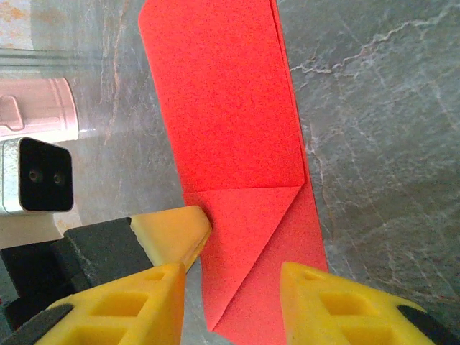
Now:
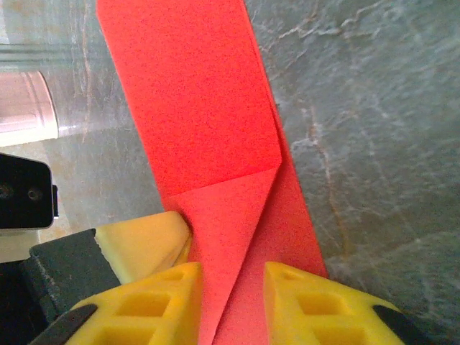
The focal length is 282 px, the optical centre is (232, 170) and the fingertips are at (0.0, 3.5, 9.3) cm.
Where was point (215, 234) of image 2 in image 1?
[234, 229]
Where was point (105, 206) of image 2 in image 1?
[122, 203]
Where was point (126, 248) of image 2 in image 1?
[158, 236]
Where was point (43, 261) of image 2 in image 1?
[79, 243]
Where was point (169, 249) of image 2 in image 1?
[193, 239]
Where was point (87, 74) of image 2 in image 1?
[115, 84]
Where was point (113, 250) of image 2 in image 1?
[147, 237]
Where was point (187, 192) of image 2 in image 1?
[211, 191]
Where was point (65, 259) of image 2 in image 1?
[100, 243]
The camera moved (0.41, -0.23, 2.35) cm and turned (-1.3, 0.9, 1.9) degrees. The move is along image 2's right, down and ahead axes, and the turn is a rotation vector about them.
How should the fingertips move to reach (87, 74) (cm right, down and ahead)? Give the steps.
Same point in image 1: (115, 84)
Lens distortion: small
Without the rotation = (115, 84) rotated by (1.3, -0.9, -1.9) degrees = (106, 80)
Parallax in x = 106 - 87 = 19 px
Pixels from centre = 106 - 232 = -126 px
Depth = (focal length * move right - pixels from centre * move ahead) / parallax = (282 * 0.41 - (-126) * 2.35) / 19 = (115.62 - (-296.1)) / 19 = 411.72 / 19 = 21.7 cm
Right of the camera: about -11.3 cm
Down from the camera: about -7.5 cm
Offset = (right, down, depth) - fingertips = (-11.3, -7.5, 21.7) - (0.0, 3.5, 9.3) = (-11.3, -11.0, 12.4) cm
Would the fingertips close on that exact spot? no
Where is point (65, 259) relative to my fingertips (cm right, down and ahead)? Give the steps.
Same point in image 1: (100, 243)
Lens distortion: small
Without the rotation = (100, 243) rotated by (1.3, -0.9, -1.9) degrees = (98, 241)
Parallax in x = 98 - 65 = 33 px
Pixels from centre = 98 - 232 = -134 px
Depth = (focal length * move right - pixels from centre * move ahead) / parallax = (282 * 0.41 - (-134) * 2.35) / 33 = (115.62 - (-314.9)) / 33 = 430.52 / 33 = 13.0 cm
Right of the camera: about -7.8 cm
Down from the camera: about 4.2 cm
Offset = (right, down, depth) - fingertips = (-7.8, 4.2, 13.0) - (0.0, 3.5, 9.3) = (-7.8, 0.7, 3.7) cm
Would the fingertips close on that exact spot? no
